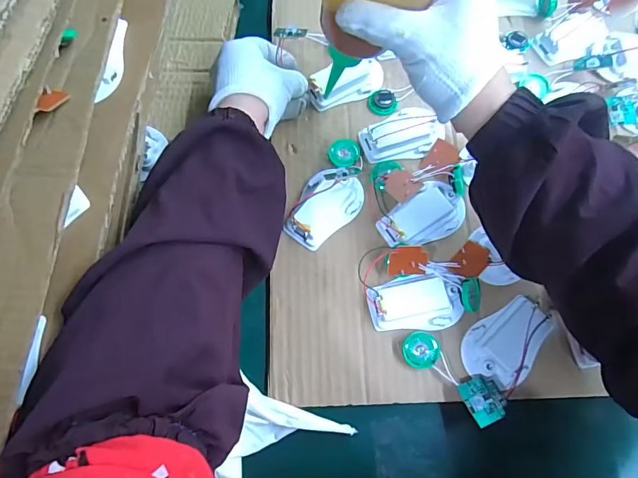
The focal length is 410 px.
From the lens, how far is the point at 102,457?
0.582 feet

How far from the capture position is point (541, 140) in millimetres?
239

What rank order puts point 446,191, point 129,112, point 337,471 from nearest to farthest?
point 129,112, point 337,471, point 446,191

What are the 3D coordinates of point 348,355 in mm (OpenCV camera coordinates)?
(24, 95, 339)

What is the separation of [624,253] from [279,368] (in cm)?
25.0

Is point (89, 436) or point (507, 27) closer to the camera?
point (89, 436)

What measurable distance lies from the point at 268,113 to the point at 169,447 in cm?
23.7

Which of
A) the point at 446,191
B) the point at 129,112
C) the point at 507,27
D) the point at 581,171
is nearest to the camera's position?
the point at 581,171

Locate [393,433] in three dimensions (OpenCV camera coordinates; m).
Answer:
(0.059, 0.153, 0.326)

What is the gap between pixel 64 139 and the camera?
258mm

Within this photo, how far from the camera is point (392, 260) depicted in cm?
34.4

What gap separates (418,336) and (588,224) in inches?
5.89

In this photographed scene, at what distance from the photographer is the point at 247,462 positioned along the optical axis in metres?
0.317

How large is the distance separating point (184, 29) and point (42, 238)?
0.268 metres

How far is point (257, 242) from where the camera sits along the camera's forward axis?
29.2 centimetres

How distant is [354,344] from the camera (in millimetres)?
342

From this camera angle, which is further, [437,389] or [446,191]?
[446,191]

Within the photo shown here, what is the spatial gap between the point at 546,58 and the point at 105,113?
1.349ft

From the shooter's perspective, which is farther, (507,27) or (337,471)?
(507,27)

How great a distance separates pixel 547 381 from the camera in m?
0.331

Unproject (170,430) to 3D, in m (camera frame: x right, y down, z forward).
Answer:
(-0.073, 0.094, 0.204)

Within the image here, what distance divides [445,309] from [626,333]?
123mm

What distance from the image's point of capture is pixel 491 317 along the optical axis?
1.129 feet
